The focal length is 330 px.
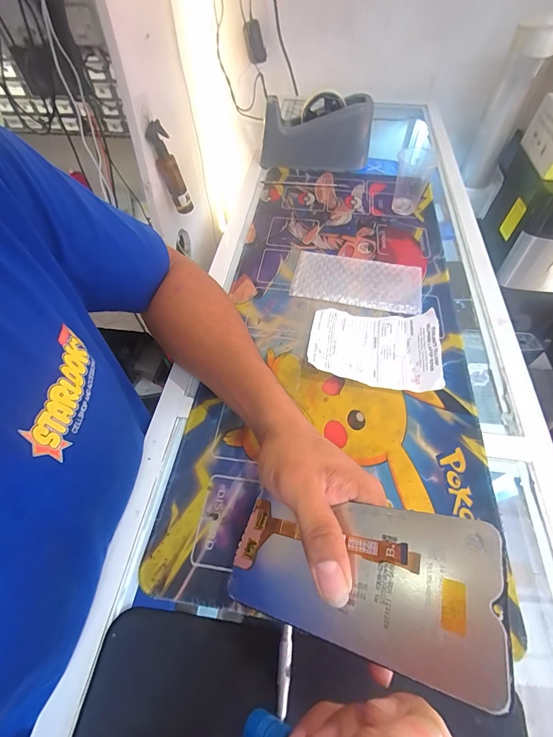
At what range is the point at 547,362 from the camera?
1.146 metres

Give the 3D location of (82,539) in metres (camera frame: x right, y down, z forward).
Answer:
(-0.133, 0.117, 0.227)

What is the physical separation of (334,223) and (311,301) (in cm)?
18.5

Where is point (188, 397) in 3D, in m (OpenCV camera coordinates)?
(-0.097, 0.032, 0.365)

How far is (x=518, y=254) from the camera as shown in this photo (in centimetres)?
78.5

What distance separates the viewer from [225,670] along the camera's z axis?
0.777 ft

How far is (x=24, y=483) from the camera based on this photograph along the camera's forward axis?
0.178 meters

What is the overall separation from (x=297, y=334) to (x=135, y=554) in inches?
10.99

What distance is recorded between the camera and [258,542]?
0.226 meters

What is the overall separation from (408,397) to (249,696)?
28.4 centimetres

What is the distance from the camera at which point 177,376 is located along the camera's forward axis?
379 mm

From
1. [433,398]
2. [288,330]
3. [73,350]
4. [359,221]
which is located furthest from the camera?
[359,221]

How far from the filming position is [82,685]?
23.6 cm

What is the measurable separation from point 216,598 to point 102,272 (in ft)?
0.931

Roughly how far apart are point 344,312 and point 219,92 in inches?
33.50

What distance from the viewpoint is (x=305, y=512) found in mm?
192

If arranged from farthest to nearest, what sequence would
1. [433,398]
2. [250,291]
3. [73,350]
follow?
[250,291] > [433,398] > [73,350]

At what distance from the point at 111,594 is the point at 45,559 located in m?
0.101

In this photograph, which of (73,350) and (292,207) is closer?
(73,350)

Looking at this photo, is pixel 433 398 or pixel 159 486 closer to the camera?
pixel 159 486

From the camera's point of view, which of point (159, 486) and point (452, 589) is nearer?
point (452, 589)

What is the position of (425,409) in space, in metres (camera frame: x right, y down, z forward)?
(0.159, 0.043, 0.353)

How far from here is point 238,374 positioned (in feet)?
0.976
